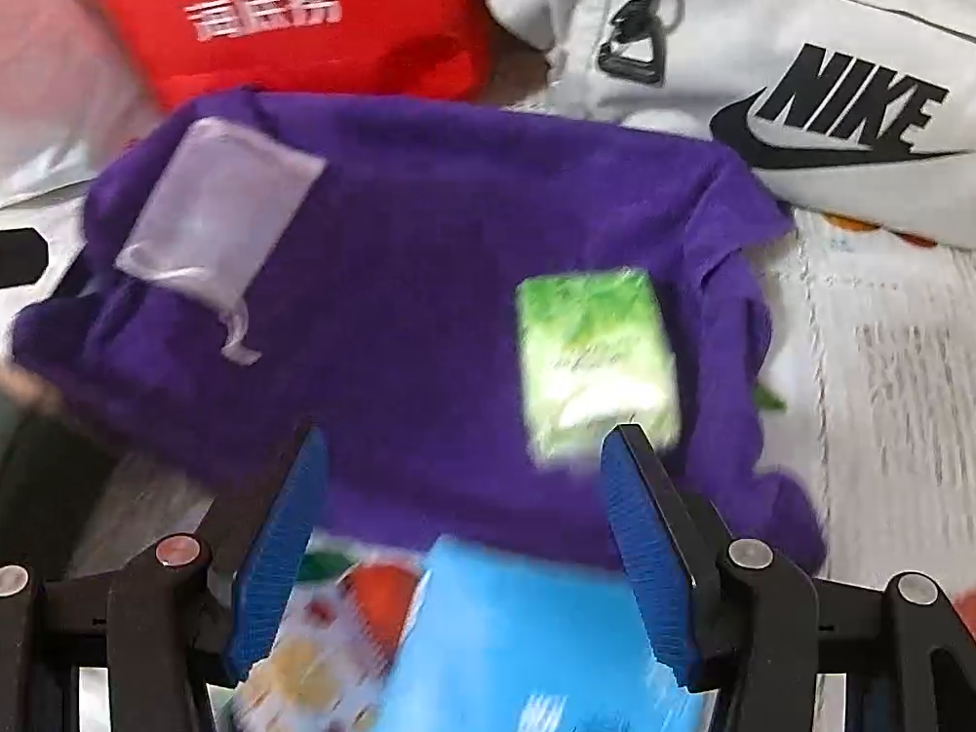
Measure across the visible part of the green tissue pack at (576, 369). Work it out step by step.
True size ≈ 6.0 cm
Endpoints: (521, 374), (675, 361)
Size in pixels = √((675 − 521)² + (374 − 361)²) = 155 px
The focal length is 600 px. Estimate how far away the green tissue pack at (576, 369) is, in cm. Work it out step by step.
Distance = focal length × true size ÷ size in pixels = 600 × 6.0 ÷ 155 = 23.2 cm
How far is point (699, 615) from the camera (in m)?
0.066
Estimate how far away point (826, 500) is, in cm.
19.9
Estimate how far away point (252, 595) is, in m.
0.070
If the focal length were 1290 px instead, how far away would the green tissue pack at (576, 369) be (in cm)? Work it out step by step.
Distance = focal length × true size ÷ size in pixels = 1290 × 6.0 ÷ 155 = 49.9 cm
